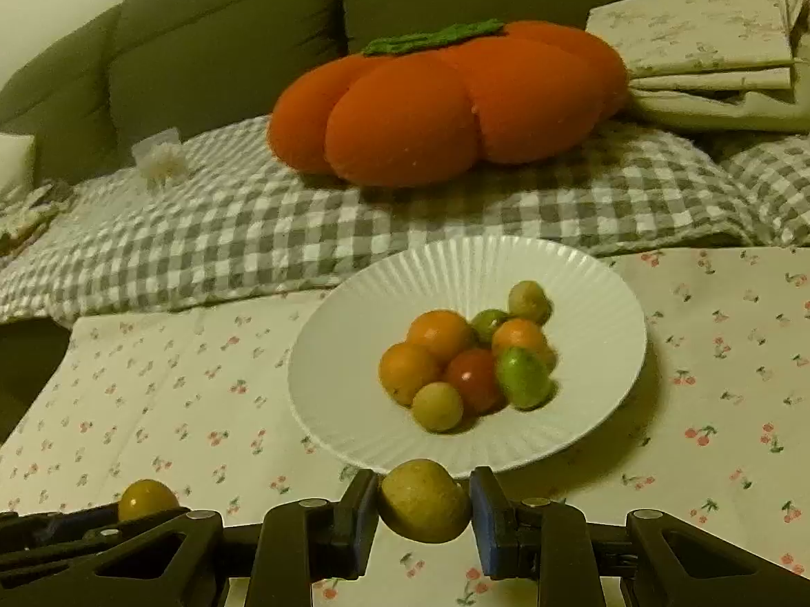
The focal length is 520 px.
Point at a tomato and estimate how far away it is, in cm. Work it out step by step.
Location: (469, 370)
Edge pixels: (465, 350), (479, 413)
Size in pixels = √((479 − 465)² + (413 − 350)²) = 65 px
Physical size ≈ 3.6 cm
Depth = focal length × physical size / size in pixels = 520 × 3.6 / 65 = 28.8 cm
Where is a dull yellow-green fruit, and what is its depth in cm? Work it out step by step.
Location: (527, 302)
Edge pixels: (508, 293), (551, 308)
Size in pixels = √((551 − 508)² + (308 − 293)²) = 46 px
Physical size ≈ 2.9 cm
Depth = focal length × physical size / size in pixels = 520 × 2.9 / 46 = 32.8 cm
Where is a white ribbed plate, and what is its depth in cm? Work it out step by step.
Location: (596, 326)
Edge pixels: (288, 378), (645, 334)
Size in pixels = √((645 − 288)² + (378 − 334)²) = 360 px
Physical size ≈ 20.6 cm
Depth = focal length × physical size / size in pixels = 520 × 20.6 / 360 = 29.8 cm
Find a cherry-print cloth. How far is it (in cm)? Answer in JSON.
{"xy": [795, 414], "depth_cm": 24.1}
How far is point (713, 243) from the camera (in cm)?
34.8
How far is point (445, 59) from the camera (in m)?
0.386
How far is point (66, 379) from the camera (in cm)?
43.1
